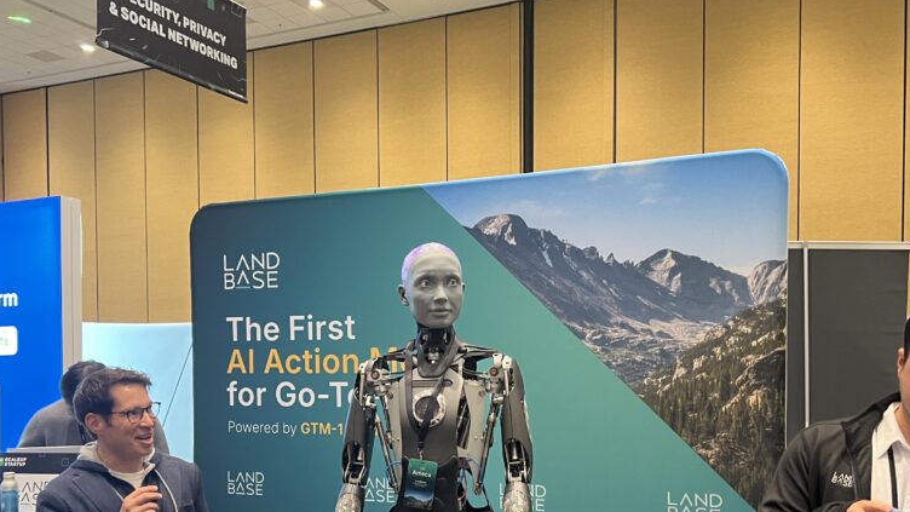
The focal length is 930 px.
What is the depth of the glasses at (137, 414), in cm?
264.8
